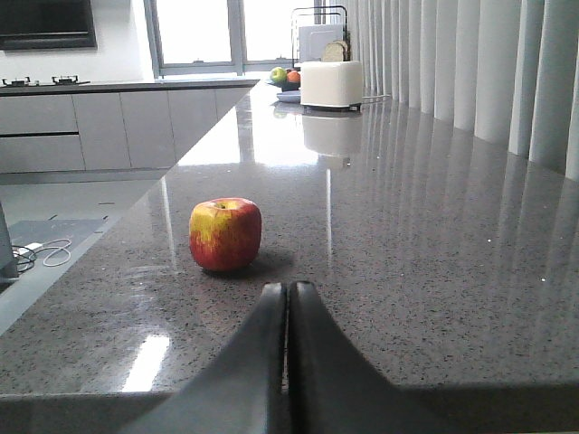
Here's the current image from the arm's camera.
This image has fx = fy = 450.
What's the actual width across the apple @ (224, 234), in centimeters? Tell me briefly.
The true width of the apple @ (224, 234) is 6.9 cm.

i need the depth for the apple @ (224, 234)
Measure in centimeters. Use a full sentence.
Relative to the camera, the apple @ (224, 234) sits at a depth of 41.9 cm.

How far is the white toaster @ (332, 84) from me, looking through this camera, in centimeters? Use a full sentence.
Seen from the camera, the white toaster @ (332, 84) lies at a depth of 163.9 cm.

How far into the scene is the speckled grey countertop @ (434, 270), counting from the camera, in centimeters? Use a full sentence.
The speckled grey countertop @ (434, 270) appears at a camera distance of 42.7 cm.

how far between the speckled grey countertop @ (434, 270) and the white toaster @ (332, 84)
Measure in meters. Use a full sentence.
The white toaster @ (332, 84) lies at a distance from the speckled grey countertop @ (434, 270) of about 1.309 m.

